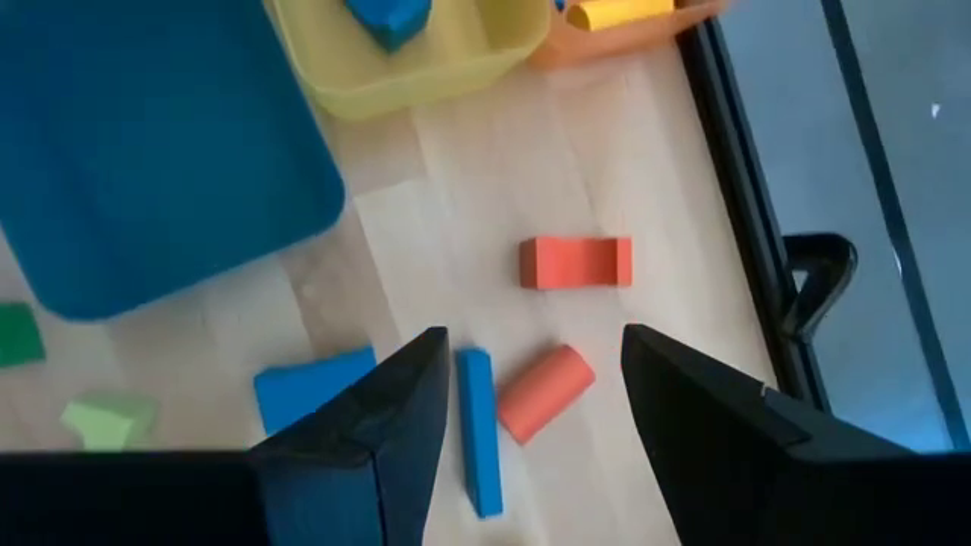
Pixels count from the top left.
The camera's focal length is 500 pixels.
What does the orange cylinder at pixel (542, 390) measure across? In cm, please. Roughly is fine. 3cm
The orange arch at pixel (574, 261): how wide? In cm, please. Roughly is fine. 3cm
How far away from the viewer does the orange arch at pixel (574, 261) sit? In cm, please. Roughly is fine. 30cm
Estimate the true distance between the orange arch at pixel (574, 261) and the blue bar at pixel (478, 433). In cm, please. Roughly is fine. 11cm
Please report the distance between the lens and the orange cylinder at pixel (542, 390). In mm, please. 284mm
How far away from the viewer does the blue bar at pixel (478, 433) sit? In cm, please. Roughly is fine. 27cm
